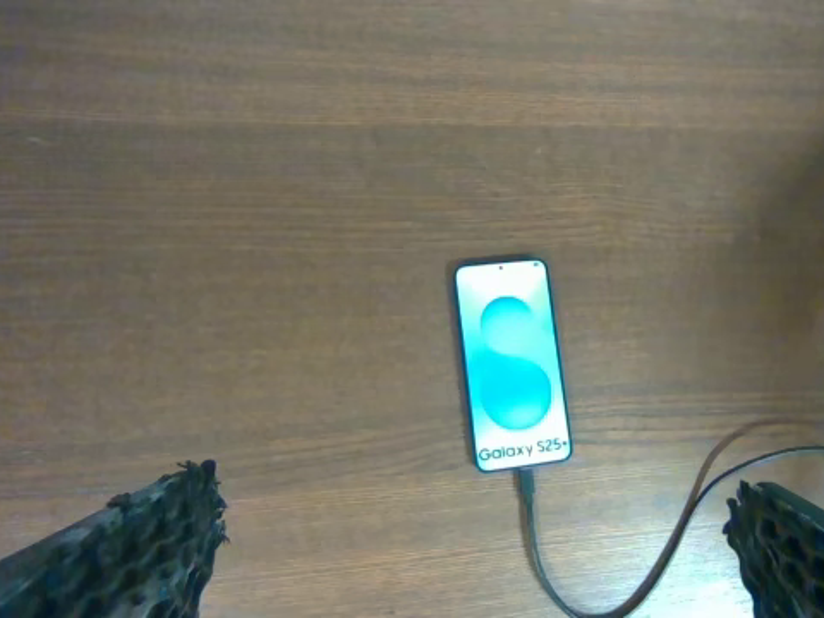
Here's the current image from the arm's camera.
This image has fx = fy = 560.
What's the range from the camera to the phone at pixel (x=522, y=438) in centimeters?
42.5 centimetres

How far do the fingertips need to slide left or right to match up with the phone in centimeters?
right: 2.8 centimetres

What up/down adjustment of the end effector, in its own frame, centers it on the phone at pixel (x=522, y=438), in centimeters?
down: 20.3 centimetres

